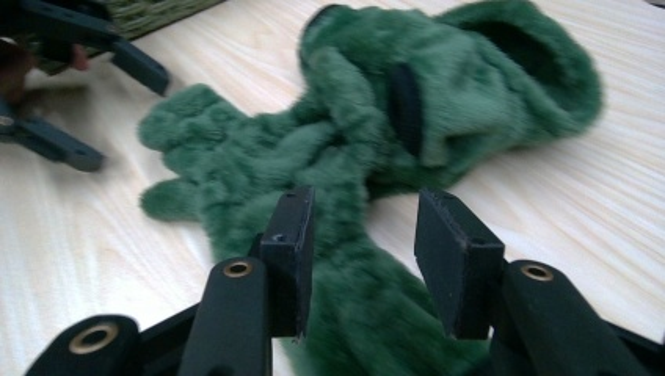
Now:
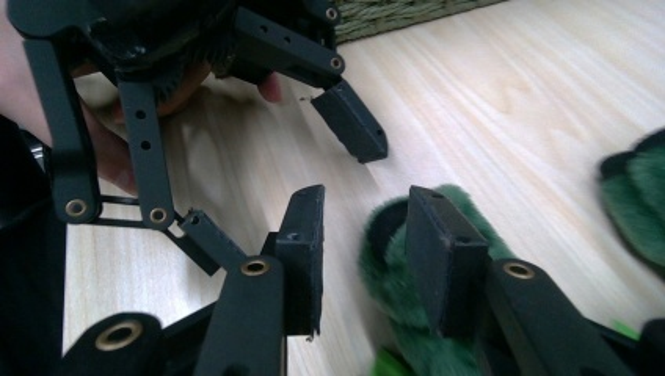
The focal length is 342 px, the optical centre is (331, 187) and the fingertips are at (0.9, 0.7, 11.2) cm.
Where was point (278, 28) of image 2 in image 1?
[61, 9]
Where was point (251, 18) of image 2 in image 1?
[38, 3]
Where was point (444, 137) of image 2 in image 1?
[216, 71]
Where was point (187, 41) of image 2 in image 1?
out of view
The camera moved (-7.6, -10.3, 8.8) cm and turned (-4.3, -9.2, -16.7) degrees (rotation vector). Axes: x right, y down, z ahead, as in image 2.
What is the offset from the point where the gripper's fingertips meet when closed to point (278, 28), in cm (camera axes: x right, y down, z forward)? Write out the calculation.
Match in image 1: (61, 9)
Lens distortion: small
With the camera's turn undone = (61, 9) rotated by (4.3, 9.2, 16.7) degrees = (190, -66)
Parallax in y = -66 - 28 = -94 px
Pixels from centre = -66 - 187 = -253 px
Depth = (focal length × move down - pixels from centre × move ahead) / parallax = (342 × (-10.3) - (-253) × 8.8) / (-94) = (-3522.6 - (-2226.4)) / (-94) = -1296.2 / (-94) = 13.8 cm
Right of the camera = (x - centre x) × depth / focal length = (278 - 331) × 13.8 / 342 = -2.1 cm
Down from the camera = (y - centre y) × depth / focal length = (28 - 187) × 13.8 / 342 = -6.4 cm
Offset = (right, down, depth) - fingertips = (-2.1, -6.4, 13.8) - (0.9, 0.7, 11.2) = (-3.0, -7.1, 2.6) cm
Is that point where the fingertips would close? no
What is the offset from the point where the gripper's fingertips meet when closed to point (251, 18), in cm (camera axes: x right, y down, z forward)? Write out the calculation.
Match in image 1: (38, 3)
Lens distortion: small
With the camera's turn undone = (38, 3) rotated by (4.3, 9.2, 16.7) degrees = (172, -76)
Parallax in y = -76 - 18 = -94 px
Pixels from centre = -76 - 187 = -263 px
Depth = (focal length × move down - pixels from centre × move ahead) / parallax = (342 × (-10.3) - (-263) × 8.8) / (-94) = (-3522.6 - (-2314.4)) / (-94) = -1208.2 / (-94) = 12.9 cm
Right of the camera = (x - centre x) × depth / focal length = (251 - 331) × 12.9 / 342 = -3.0 cm
Down from the camera = (y - centre y) × depth / focal length = (18 - 187) × 12.9 / 342 = -6.4 cm
Offset = (right, down, depth) - fingertips = (-3.0, -6.4, 12.9) - (0.9, 0.7, 11.2) = (-3.9, -7.1, 1.7) cm
Is that point where the fingertips would close? no
